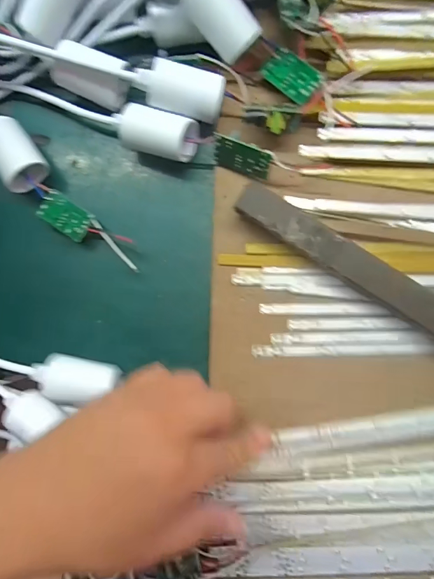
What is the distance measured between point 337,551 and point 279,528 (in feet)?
0.117

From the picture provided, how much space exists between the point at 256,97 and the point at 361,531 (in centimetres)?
27.8

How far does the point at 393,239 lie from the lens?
0.236 m

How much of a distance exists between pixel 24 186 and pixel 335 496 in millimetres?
280

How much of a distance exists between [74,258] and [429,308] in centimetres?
22.6

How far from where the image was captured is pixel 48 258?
272 millimetres

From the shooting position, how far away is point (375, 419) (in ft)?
0.774

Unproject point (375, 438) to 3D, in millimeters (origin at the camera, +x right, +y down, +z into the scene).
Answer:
(93, 88, 231)

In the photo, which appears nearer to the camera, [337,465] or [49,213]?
[337,465]

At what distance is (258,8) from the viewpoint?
0.257 metres

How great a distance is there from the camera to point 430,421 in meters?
0.230

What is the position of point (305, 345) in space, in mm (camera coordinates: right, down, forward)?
(55, 35, 243)

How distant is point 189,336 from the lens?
25.0 centimetres

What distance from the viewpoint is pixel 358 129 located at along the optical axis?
0.242 metres

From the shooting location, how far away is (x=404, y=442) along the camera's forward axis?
0.229m

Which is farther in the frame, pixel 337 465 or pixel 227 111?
pixel 227 111

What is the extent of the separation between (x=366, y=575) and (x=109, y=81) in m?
0.342

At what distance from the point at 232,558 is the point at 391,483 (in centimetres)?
10.8

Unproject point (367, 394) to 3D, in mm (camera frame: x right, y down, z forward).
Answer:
(91, 64, 239)

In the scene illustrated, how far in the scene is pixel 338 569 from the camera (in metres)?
0.234

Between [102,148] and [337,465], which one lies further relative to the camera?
[102,148]
